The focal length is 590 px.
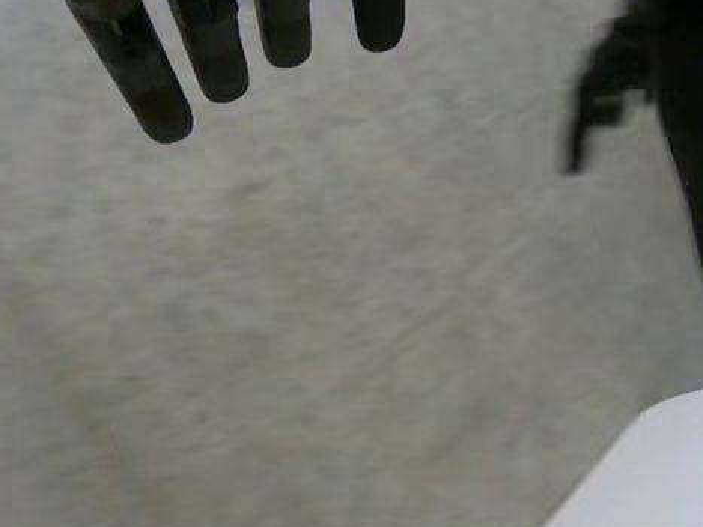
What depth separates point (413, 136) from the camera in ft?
2.96

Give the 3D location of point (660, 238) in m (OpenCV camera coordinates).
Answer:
(0.552, -0.045, 1.015)

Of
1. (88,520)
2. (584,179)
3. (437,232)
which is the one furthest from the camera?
(584,179)

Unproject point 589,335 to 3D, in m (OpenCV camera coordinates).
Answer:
(0.362, 0.109, 0.872)

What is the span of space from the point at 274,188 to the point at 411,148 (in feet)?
0.77

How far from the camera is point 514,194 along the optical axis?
929 mm

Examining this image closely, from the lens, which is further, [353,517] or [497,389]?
[497,389]

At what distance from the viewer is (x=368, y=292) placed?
0.77m

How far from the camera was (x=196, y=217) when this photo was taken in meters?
0.73

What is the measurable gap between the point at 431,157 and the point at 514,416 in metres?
0.40

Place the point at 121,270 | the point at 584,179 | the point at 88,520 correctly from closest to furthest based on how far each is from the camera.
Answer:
the point at 88,520, the point at 121,270, the point at 584,179

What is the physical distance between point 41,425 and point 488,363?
52.3 centimetres

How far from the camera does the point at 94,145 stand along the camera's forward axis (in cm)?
72.0

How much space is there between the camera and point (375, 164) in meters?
0.86

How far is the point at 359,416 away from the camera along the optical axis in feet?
2.30

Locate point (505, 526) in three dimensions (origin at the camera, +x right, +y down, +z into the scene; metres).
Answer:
(0.188, 0.322, 0.709)

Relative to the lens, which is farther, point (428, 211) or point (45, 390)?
point (428, 211)

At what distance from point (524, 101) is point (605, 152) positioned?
0.603 ft

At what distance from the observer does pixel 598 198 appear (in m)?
1.00

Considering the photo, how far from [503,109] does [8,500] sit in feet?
2.85

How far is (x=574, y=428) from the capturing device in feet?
2.62

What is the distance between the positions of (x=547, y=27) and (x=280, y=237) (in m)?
0.75
